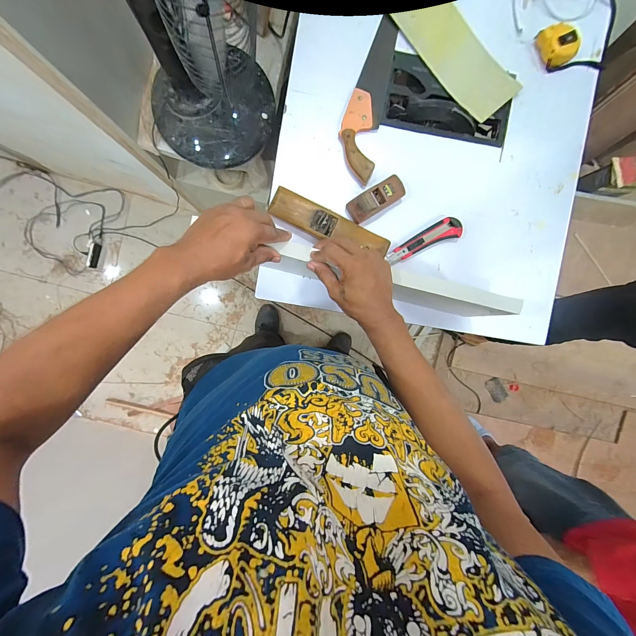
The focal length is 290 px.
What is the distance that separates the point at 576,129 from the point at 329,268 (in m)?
0.611

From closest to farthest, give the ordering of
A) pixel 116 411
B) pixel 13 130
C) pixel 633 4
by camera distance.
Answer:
pixel 633 4
pixel 13 130
pixel 116 411

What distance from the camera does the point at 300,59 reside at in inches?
22.15

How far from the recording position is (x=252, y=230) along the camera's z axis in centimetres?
35.1

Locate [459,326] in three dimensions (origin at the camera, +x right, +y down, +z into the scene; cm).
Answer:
(28.7, 1.7, 59.8)

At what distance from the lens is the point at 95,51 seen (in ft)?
1.938

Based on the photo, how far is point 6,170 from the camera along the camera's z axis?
51.38 inches

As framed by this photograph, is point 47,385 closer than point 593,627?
No

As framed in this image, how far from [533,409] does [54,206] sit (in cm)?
248.7

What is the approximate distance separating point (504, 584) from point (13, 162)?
80.17 inches

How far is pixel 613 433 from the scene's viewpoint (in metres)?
1.482

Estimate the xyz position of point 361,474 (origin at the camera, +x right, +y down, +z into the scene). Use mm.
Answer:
(34, 122, 230)

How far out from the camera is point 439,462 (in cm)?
27.9

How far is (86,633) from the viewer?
11.9 centimetres

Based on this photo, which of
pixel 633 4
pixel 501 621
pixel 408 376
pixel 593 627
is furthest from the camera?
pixel 633 4

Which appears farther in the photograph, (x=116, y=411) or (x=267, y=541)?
(x=116, y=411)

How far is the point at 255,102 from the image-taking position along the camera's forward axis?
0.719m

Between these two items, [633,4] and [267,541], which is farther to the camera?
[633,4]

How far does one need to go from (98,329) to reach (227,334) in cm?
115.2

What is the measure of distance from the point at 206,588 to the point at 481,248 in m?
0.701

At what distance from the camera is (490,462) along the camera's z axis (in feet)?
1.092

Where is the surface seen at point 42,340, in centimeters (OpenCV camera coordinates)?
(-24.8, 2.0, 26.5)

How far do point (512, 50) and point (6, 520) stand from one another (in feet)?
3.125
